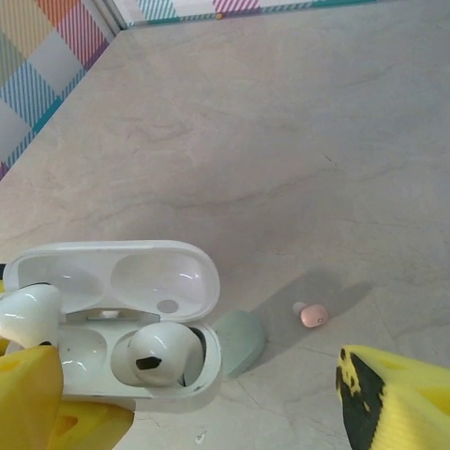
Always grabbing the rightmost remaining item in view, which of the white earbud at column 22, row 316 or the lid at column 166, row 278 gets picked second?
the white earbud
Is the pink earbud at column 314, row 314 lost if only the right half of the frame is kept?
no
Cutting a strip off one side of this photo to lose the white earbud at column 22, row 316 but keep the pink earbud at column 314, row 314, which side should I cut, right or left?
left
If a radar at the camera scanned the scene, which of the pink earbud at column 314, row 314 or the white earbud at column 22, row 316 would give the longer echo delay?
the pink earbud
